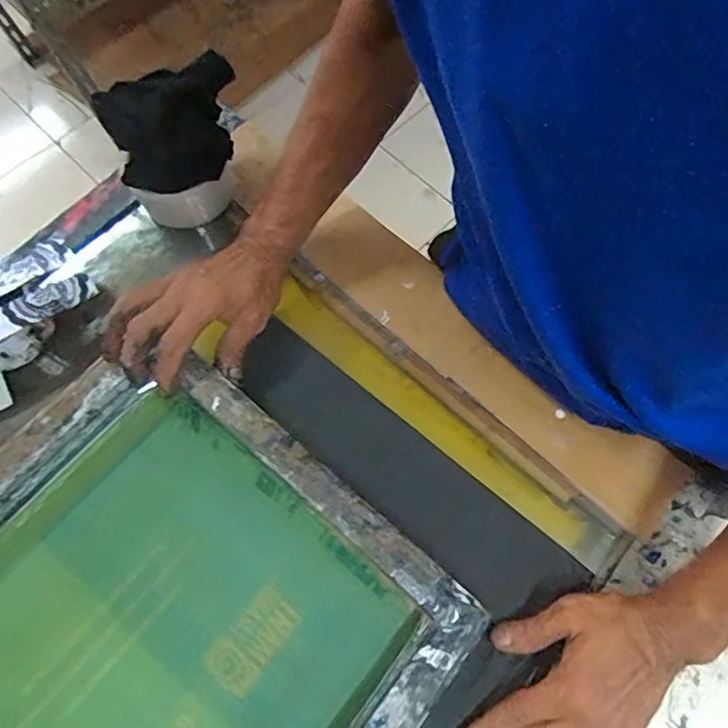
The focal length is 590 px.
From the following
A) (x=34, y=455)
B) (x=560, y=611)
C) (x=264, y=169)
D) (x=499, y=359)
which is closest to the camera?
(x=560, y=611)

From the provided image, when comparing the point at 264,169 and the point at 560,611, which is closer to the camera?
the point at 560,611

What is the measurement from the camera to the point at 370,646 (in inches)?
17.64

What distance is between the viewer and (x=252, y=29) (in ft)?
5.135

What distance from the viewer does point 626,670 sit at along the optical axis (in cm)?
40.0

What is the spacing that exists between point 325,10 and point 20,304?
152.9cm

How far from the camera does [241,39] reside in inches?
60.86

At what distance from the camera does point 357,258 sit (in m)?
0.546

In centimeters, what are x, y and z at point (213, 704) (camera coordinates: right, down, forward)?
(-10.1, 23.4, 43.5)

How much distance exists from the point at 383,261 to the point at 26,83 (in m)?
1.554

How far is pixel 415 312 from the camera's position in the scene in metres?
0.534

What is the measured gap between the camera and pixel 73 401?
0.476m

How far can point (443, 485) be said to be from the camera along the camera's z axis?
0.499 metres

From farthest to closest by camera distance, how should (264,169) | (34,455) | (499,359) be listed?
(264,169) → (499,359) → (34,455)

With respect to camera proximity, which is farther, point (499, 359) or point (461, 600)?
point (499, 359)

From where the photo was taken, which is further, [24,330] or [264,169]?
[264,169]

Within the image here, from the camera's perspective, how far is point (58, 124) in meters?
1.708

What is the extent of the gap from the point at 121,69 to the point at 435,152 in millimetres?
791

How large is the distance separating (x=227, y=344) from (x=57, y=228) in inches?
8.51

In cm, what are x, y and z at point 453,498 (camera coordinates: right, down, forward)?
(7.6, 10.9, 49.3)

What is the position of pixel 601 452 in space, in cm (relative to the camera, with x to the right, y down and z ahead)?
(19.9, 7.3, 48.6)

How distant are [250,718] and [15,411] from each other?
30.6 cm

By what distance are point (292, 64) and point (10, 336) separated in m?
1.400
